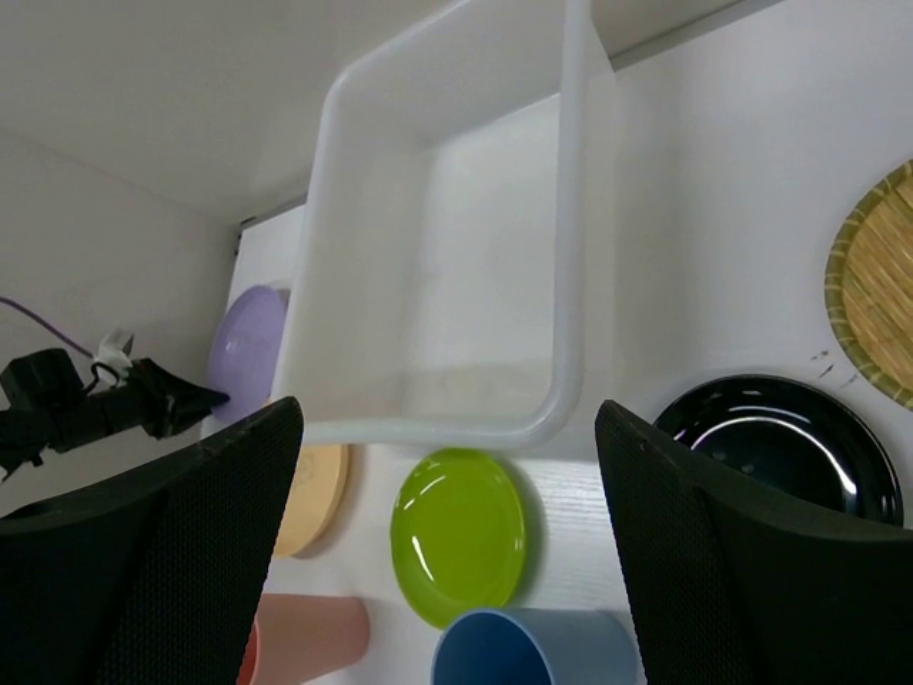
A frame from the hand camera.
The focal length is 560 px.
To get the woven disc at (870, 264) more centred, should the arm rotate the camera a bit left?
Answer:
no
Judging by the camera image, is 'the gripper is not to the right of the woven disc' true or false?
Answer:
true
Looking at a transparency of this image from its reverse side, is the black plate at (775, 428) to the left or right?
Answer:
left
